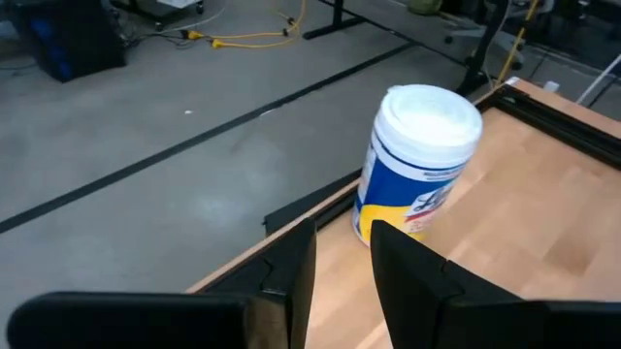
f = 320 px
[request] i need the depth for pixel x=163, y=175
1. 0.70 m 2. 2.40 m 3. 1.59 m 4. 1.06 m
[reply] 3
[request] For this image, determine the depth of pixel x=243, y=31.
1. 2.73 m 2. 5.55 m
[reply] 1
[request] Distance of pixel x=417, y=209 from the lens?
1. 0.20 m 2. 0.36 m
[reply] 2
